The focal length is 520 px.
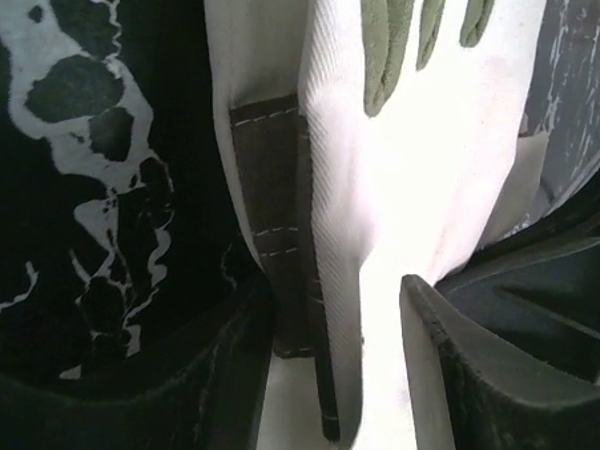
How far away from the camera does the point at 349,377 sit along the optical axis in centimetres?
13.8

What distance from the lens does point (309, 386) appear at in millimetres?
169

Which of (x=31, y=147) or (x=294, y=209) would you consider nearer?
(x=31, y=147)

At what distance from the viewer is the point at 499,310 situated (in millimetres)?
213

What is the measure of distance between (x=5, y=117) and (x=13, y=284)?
0.030m

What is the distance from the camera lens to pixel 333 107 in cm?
10.7

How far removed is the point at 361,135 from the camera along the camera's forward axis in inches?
4.98

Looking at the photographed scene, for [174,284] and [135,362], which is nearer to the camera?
[135,362]

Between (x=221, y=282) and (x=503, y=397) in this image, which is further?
(x=221, y=282)

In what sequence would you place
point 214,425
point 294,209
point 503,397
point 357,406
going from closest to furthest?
point 503,397 < point 214,425 < point 294,209 < point 357,406

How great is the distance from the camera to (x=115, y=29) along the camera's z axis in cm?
9.6

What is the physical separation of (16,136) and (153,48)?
31 millimetres

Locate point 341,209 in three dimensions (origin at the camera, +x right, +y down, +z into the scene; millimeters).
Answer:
(10, -3, 118)

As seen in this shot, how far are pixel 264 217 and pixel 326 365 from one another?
0.140ft

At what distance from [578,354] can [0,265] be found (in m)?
0.198

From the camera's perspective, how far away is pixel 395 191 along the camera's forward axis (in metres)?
0.164

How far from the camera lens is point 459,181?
0.193 metres

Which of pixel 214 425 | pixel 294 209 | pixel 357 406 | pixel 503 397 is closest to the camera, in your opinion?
pixel 503 397

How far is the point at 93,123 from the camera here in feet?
0.324

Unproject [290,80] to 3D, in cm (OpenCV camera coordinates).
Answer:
(-0.2, -3.1, 11.3)

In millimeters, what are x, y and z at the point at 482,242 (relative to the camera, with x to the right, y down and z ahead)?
(82, 8, 229)

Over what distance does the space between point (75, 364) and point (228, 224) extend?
0.153ft

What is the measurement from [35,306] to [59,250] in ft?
0.037
